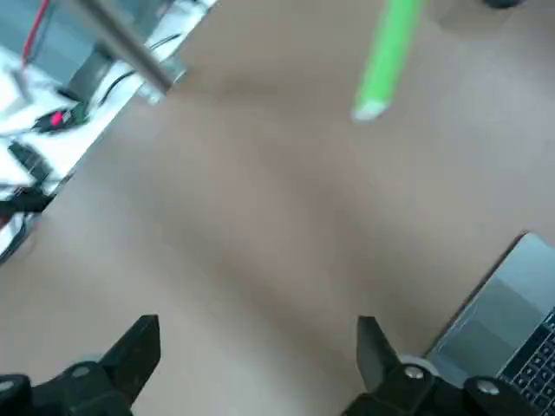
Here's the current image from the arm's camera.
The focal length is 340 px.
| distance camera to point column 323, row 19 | 535 millimetres |
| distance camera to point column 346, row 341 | 506 millimetres |
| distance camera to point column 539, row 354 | 478 millimetres |
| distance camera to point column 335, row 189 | 520 millimetres |
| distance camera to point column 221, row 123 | 540 millimetres |
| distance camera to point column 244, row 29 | 545 millimetres |
